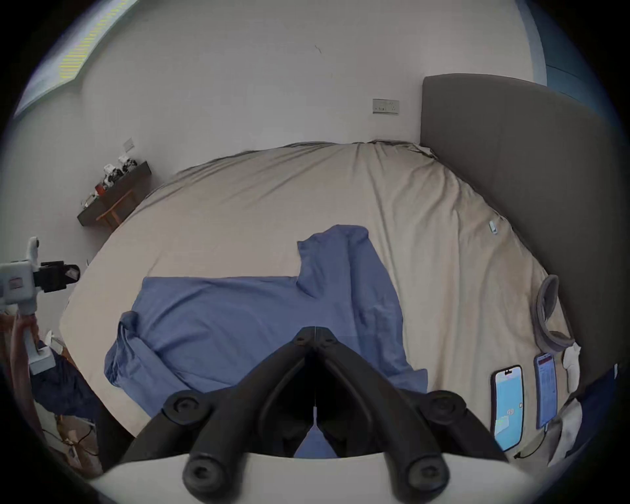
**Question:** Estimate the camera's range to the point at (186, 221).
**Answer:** About 59.0 centimeters from the camera.

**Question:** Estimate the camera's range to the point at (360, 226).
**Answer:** About 44.5 centimeters from the camera.

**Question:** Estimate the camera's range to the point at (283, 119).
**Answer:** About 100.9 centimeters from the camera.

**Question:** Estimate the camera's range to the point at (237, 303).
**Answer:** About 32.7 centimeters from the camera.

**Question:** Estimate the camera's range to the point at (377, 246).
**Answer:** About 40.5 centimeters from the camera.

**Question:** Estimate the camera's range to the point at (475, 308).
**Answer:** About 25.6 centimeters from the camera.

